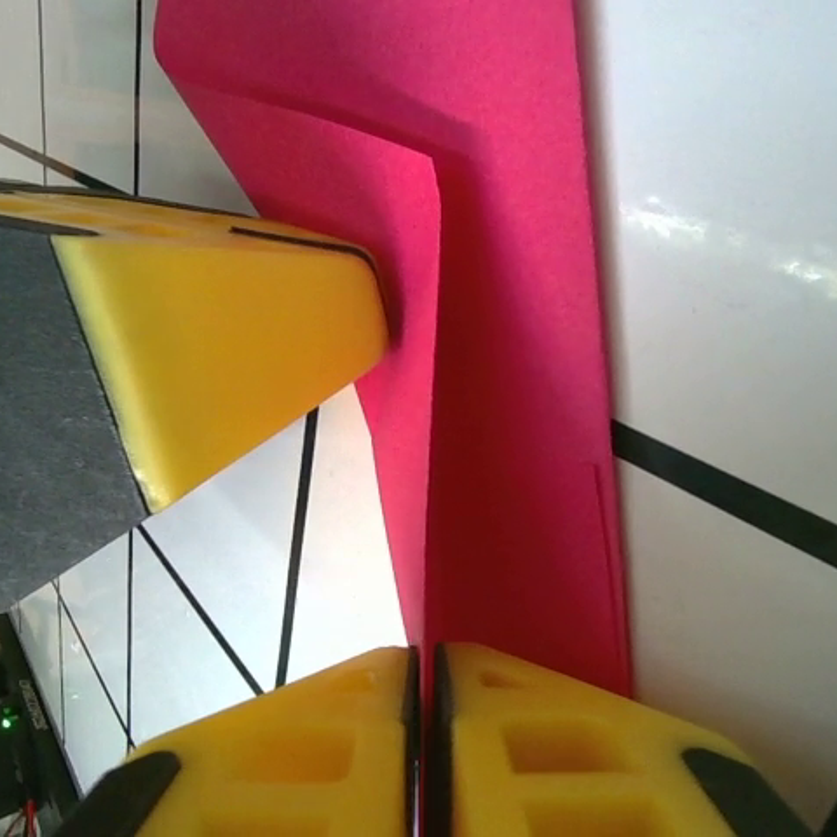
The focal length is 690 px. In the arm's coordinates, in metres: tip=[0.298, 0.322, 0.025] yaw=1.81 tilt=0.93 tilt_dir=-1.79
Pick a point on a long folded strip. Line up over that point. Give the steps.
Long folded strip: pixel (527, 401)
Spot straight below the gripper: (496, 652)
Error right in the image ≈ 0.009 m
Error up in the image ≈ 0.038 m
Image right, in the arm's axes = (cos(yaw), sin(yaw)) = (cos(1.81), sin(1.81)) = (-0.237, 0.972)
Image up, in the arm's axes = (-sin(yaw), cos(yaw)) = (-0.972, -0.237)
Move = error right × image right + error up × image up = 0.009 × (-0.237, 0.972) + 0.038 × (-0.972, -0.237) = (-0.039, 0.000) m
Target = tip + move = (0.298, 0.322) + (-0.039, 0.000) = (0.259, 0.322) m
Distance to move = √((-0.039)² + 0.000²) = 0.039 m
Lined up before moving (within 0.02 m)? 0.039 ≥ 0.02, so no
